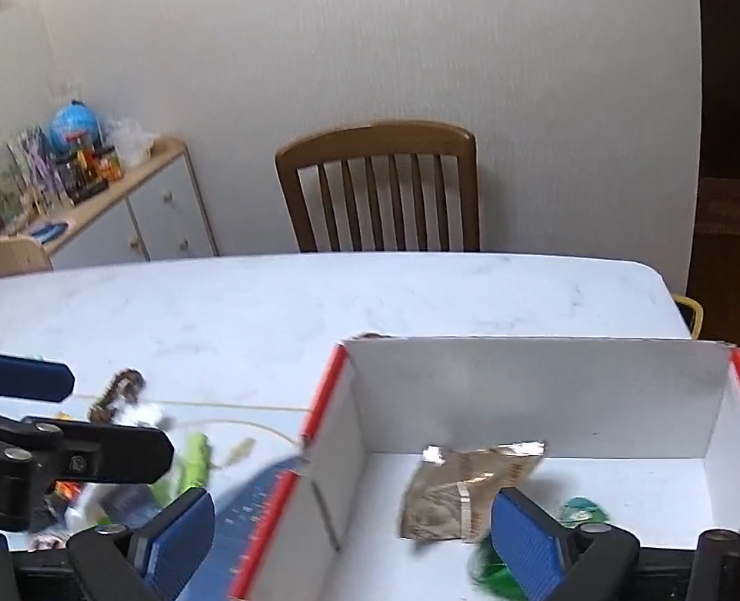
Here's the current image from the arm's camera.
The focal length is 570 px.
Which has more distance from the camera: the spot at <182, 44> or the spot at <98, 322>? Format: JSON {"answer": "spot at <182, 44>"}
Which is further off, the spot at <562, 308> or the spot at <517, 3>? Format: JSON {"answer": "spot at <517, 3>"}
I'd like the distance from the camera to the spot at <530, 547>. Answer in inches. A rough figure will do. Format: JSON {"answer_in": 4}
